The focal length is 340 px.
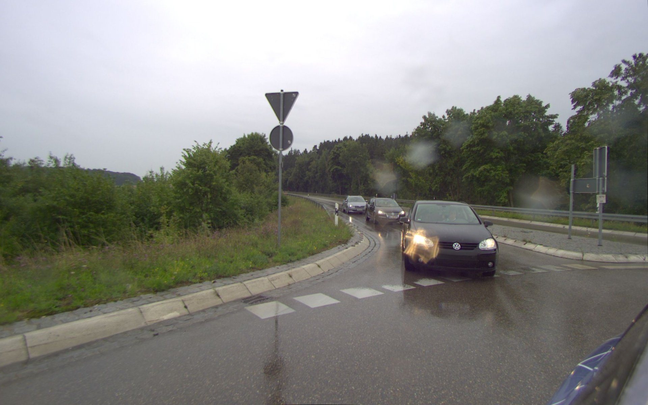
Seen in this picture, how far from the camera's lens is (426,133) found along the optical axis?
4269 cm

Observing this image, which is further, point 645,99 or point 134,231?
point 645,99

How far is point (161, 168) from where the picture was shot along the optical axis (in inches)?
1034

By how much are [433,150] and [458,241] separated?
37.9 metres

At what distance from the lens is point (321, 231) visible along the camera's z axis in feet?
38.0

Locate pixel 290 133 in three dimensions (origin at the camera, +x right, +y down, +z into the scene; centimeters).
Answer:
(-69, -151, 804)

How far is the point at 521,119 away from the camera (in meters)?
33.5

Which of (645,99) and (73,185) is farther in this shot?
(645,99)

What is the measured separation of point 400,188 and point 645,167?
35.9m

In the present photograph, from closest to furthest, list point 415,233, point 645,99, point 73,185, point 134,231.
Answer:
point 415,233 → point 73,185 → point 134,231 → point 645,99

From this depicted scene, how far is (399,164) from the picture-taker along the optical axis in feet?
197

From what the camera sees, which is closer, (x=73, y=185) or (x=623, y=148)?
(x=73, y=185)

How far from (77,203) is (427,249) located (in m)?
10.6

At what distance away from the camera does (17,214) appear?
30.7ft

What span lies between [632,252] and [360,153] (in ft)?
212

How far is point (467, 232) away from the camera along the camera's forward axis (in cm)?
601

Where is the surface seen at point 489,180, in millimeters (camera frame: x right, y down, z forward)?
(18786, -1937, 36989)

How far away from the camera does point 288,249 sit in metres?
7.52

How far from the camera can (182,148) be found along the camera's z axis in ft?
52.6

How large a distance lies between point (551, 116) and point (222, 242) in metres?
39.8

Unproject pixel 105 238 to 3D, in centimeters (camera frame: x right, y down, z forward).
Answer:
(-685, 123, 1070)

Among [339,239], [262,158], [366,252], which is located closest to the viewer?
[366,252]

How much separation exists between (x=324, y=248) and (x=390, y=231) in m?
10.6
